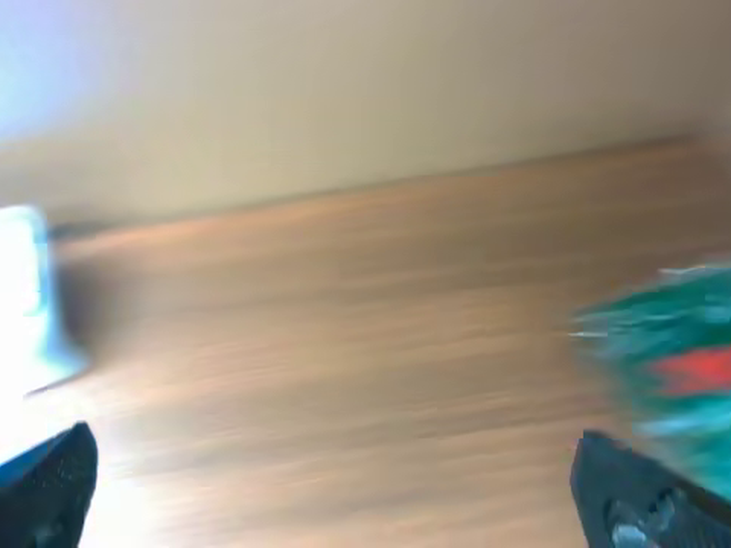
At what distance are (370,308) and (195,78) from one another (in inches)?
8.92

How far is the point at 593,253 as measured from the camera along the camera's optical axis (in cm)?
46.6

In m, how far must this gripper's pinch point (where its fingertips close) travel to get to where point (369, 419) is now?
0.292

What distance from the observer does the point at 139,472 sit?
348 millimetres

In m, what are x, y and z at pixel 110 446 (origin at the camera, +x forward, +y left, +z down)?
(0.356, 0.191, 0.129)

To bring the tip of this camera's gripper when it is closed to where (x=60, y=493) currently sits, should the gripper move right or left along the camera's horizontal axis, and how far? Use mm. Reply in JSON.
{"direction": "left", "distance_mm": 45}

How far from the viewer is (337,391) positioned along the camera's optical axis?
38.7cm

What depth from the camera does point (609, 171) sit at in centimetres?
52.0

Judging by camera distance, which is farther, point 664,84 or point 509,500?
point 664,84

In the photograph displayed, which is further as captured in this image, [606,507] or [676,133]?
[676,133]

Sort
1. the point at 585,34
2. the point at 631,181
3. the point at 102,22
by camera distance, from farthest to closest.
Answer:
1. the point at 631,181
2. the point at 585,34
3. the point at 102,22

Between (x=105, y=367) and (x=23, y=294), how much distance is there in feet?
0.274

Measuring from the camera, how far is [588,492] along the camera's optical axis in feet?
0.302

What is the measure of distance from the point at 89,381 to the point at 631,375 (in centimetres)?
43.1

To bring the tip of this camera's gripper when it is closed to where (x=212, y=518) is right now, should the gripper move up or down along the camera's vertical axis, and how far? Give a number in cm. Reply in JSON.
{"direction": "down", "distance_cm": 13.5}

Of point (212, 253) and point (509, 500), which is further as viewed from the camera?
point (212, 253)

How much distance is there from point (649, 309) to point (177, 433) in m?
0.396

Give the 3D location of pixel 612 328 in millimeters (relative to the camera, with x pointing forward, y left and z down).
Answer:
(424, -206, 45)

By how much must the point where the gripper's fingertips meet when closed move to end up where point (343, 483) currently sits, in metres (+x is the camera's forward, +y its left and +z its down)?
(0.257, 0.010, 0.115)

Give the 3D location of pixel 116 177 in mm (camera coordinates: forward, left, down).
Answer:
(407, 212, -82)

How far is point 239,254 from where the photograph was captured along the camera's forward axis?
45.0 centimetres

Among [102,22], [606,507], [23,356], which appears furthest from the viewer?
[23,356]

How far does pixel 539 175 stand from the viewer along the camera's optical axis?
51.3cm

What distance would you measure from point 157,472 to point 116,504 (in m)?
0.033

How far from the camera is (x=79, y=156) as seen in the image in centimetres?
37.7

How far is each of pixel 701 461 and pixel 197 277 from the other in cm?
41.4

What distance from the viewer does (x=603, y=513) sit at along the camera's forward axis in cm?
8.7
